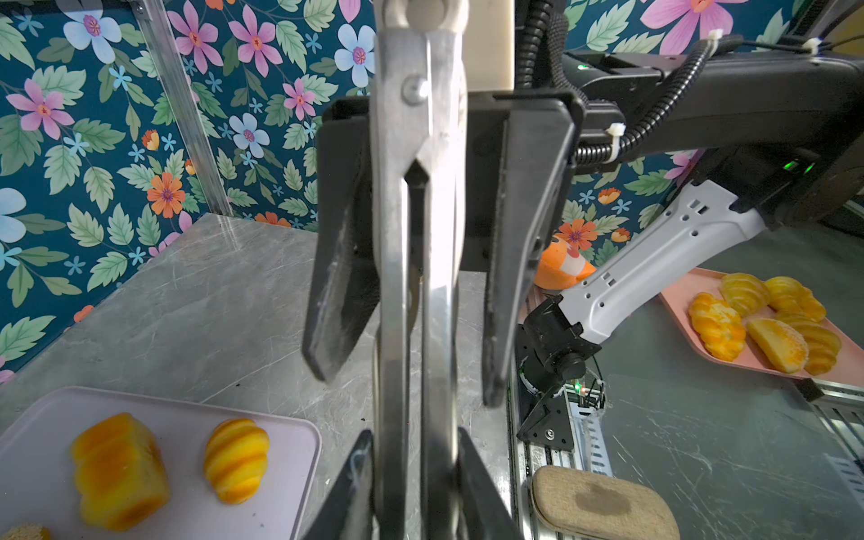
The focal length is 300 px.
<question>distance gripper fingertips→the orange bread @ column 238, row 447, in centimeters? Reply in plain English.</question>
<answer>The gap is 35.7 centimeters.</answer>
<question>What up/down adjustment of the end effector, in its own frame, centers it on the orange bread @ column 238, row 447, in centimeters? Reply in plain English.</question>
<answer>It's 24.0 centimeters down in the gripper's frame.</answer>
